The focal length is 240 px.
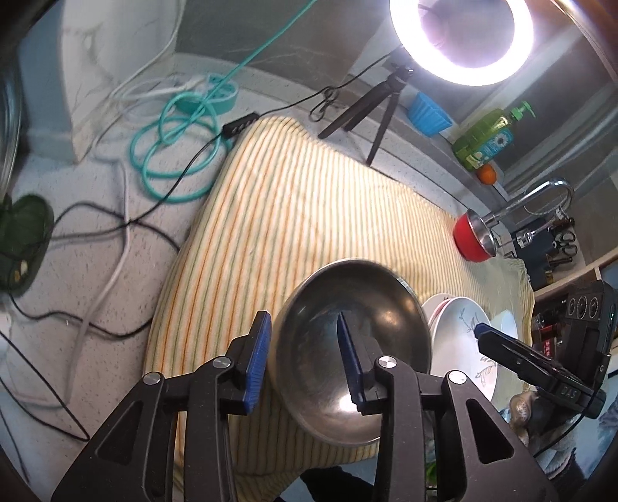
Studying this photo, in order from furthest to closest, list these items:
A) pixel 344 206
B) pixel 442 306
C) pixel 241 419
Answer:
1. pixel 344 206
2. pixel 442 306
3. pixel 241 419

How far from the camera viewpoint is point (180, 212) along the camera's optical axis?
24.0 centimetres

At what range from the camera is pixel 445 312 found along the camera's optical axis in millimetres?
259

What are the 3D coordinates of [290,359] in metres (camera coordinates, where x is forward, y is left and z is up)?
(0.159, 0.010, -0.073)

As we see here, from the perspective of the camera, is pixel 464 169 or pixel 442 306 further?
pixel 464 169

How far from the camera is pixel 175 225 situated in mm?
232

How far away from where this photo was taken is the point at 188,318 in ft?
0.581

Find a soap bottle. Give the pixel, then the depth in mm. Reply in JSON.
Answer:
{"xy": [486, 142], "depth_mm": 412}

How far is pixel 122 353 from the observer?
16.0 cm

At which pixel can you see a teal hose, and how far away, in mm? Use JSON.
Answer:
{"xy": [174, 154], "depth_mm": 264}

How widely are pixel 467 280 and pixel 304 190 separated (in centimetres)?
34.9

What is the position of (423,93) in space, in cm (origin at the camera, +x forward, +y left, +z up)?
(44.8, -30.3, 41.6)

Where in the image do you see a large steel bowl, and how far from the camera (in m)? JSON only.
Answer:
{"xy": [312, 354], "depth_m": 0.172}

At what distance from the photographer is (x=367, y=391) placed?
69 mm

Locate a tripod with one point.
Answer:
(459, 42)

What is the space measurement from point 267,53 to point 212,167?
10.78 inches

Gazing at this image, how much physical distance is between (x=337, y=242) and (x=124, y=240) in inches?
9.43

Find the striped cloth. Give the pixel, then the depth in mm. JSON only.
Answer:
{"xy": [293, 231], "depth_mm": 253}

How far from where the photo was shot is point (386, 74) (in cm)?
42.1

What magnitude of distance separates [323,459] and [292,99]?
22.26 inches

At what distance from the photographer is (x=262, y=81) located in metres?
0.368

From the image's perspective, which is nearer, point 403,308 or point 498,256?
point 403,308
